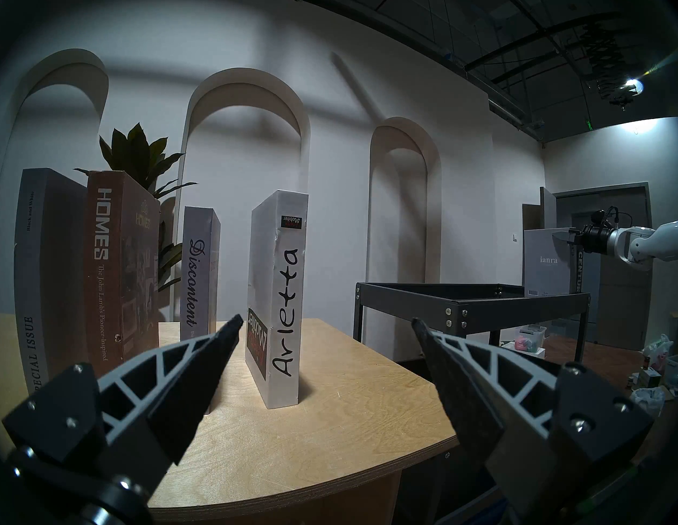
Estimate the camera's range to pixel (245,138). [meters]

1.734 m

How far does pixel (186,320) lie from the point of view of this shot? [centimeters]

27.3 cm

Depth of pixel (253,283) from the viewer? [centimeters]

40.8 cm

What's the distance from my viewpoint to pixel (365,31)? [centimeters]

195.7 cm

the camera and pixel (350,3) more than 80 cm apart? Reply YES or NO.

YES

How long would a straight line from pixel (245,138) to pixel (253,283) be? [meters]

1.680 m

